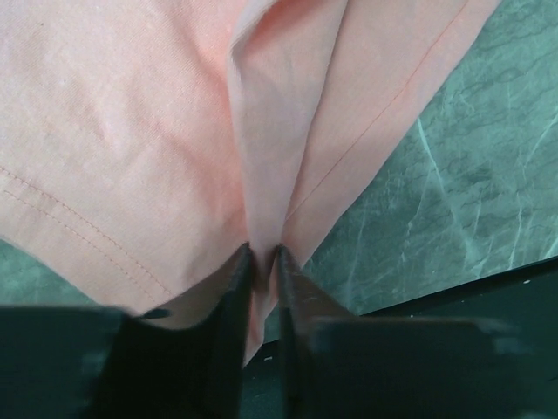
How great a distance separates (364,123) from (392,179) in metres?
0.030

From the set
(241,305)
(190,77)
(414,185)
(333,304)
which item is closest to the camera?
(333,304)

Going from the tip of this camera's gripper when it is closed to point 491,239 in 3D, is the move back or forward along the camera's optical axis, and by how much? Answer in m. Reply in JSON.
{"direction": "forward", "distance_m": 0.025}

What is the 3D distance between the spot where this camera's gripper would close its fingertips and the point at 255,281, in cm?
1.5

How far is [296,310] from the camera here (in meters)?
0.078

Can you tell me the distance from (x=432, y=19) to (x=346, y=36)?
0.040m

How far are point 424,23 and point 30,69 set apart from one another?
0.548 ft

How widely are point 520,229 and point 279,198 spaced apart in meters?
0.128

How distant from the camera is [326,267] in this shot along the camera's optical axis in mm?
166

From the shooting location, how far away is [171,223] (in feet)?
0.501

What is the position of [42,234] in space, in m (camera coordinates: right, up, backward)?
(-0.103, -0.010, -0.147)

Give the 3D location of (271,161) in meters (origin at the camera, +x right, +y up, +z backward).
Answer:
(-0.003, 0.022, -0.149)

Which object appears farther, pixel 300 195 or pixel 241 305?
pixel 300 195

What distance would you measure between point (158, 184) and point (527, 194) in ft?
0.593

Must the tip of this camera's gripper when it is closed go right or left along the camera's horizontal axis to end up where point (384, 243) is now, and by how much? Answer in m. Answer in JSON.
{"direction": "right", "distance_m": 0.059}

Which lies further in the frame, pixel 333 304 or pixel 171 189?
pixel 171 189

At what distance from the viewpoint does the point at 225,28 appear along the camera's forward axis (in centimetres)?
13.9

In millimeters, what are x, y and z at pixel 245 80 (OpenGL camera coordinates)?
(-13, 52, -136)

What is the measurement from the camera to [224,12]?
0.138 metres

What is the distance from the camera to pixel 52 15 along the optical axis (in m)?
0.133

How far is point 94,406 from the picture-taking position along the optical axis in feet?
0.100

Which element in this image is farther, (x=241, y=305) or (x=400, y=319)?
(x=241, y=305)

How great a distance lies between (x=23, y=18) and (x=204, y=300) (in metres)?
0.135

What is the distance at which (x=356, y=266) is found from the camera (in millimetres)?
168

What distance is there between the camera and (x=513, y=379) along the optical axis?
0.030m

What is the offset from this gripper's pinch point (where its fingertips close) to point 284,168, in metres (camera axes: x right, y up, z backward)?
(0.009, 0.037, -0.002)

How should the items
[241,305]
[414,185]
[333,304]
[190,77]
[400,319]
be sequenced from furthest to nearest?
[414,185]
[190,77]
[241,305]
[333,304]
[400,319]
